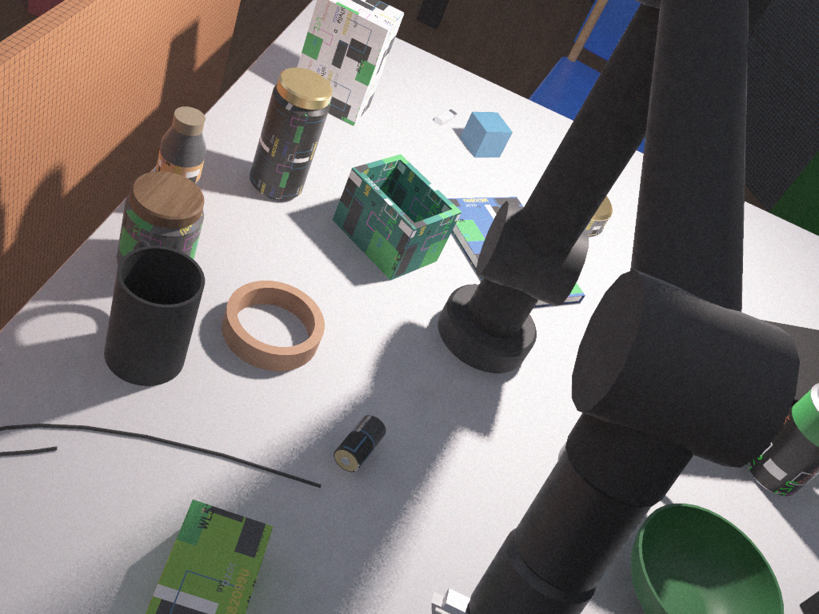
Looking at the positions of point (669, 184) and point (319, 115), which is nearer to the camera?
point (669, 184)

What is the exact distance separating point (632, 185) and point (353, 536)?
0.774 metres

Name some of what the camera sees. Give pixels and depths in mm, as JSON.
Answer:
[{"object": "bin", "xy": [388, 222], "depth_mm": 943}, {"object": "jar", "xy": [162, 213], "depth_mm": 781}]

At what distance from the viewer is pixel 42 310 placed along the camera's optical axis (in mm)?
783

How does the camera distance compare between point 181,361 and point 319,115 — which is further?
point 319,115

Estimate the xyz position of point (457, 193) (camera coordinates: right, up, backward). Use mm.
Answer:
(61, 147, -1130)

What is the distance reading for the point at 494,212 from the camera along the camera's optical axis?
1106 millimetres

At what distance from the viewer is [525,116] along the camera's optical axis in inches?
52.48

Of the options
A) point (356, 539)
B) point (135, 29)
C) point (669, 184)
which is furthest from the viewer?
point (135, 29)

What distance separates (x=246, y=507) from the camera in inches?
28.26

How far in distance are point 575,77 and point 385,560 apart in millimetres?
2163

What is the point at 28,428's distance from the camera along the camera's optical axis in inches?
27.50

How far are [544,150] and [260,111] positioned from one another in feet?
1.389

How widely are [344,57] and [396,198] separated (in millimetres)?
211

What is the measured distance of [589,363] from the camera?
0.467m

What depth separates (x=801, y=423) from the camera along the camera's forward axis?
0.891 meters

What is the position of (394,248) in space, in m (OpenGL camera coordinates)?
(-0.016, 0.064, -0.948)

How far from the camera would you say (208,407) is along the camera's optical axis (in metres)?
0.772
